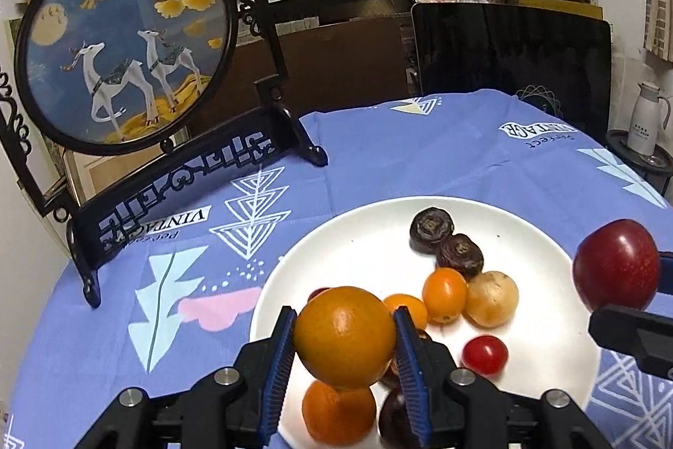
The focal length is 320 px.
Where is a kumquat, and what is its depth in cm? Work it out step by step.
Pixel: (445, 296)
Edge pixels: (444, 267), (444, 325)
Apparent size = 325 − 267 = 58 px
True size ≈ 4.2 cm
Distance = focal length × true size ÷ apparent size = 320 × 4.2 ÷ 58 = 23.2 cm
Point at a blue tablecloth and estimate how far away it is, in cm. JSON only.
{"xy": [401, 153], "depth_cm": 44.6}
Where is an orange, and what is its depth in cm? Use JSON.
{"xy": [344, 338], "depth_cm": 9.8}
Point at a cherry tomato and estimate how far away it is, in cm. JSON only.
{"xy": [484, 355], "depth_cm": 18.1}
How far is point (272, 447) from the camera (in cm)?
18.3
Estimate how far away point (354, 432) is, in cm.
15.8
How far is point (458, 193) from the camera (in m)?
0.351
